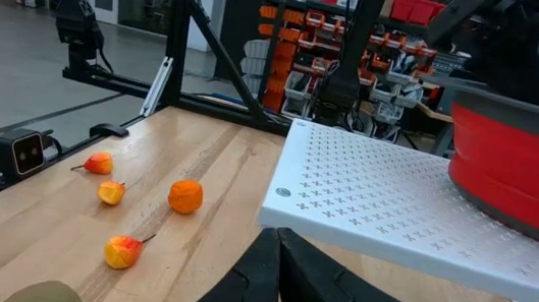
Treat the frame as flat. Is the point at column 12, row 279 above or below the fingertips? Below
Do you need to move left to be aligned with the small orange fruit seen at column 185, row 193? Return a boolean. True
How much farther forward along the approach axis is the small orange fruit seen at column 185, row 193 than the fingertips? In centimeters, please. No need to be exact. 27
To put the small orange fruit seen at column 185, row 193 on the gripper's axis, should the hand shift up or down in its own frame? down
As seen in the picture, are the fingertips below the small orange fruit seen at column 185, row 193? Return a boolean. True
